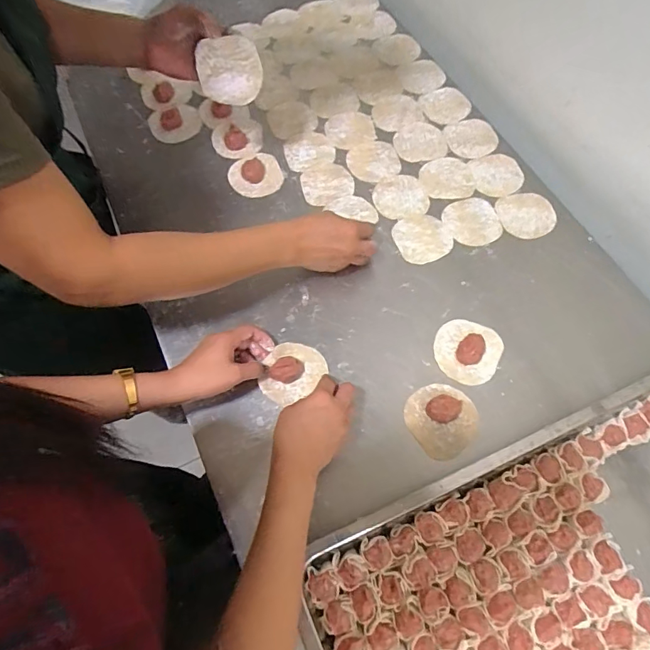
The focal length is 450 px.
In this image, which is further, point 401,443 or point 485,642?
point 401,443

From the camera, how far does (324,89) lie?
778 millimetres

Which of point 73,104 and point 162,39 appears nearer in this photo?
point 162,39

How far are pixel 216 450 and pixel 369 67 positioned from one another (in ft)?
2.242

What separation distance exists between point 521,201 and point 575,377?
273 millimetres

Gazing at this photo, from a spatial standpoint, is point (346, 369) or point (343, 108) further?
point (343, 108)

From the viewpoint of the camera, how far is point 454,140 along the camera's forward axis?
0.729 metres

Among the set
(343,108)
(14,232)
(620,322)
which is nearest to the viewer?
(14,232)

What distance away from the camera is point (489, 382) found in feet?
1.860

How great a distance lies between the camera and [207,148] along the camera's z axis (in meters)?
0.745

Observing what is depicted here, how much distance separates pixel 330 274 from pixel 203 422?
0.255m

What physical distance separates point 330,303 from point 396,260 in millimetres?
113

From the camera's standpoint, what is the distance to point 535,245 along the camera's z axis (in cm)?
63.9

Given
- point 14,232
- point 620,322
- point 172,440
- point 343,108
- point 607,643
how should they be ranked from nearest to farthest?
point 14,232 → point 607,643 → point 620,322 → point 343,108 → point 172,440

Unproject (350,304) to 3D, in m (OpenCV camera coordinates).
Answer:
(0.034, -0.027, 0.610)

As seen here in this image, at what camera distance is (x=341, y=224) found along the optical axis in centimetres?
57.5

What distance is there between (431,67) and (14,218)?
0.697 metres

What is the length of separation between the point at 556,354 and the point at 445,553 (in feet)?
0.917

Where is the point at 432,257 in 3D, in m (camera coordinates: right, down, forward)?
(0.152, -0.095, 0.641)

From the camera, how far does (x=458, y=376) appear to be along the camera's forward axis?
567 millimetres

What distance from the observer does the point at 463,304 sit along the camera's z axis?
23.84 inches

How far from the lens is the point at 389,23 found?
2.699 ft

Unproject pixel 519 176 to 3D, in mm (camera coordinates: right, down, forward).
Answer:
(295, -226, 690)
